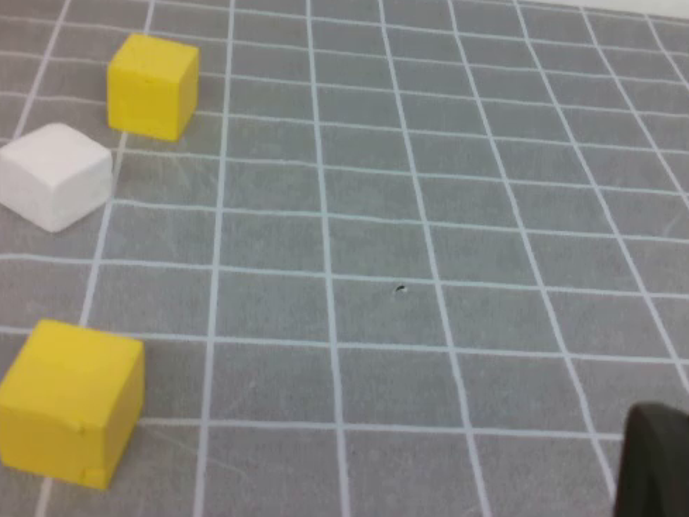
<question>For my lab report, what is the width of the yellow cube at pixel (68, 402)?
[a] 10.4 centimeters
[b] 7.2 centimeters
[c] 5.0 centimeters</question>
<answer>[c] 5.0 centimeters</answer>
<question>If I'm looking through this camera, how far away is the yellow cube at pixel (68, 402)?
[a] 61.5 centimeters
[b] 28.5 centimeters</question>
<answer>[b] 28.5 centimeters</answer>
